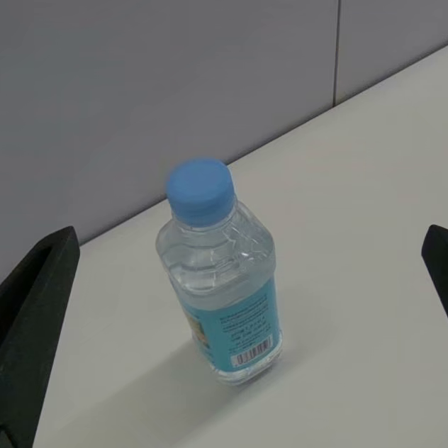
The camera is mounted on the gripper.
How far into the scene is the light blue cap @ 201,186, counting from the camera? 21.8 centimetres
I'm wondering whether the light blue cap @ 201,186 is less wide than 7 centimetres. yes
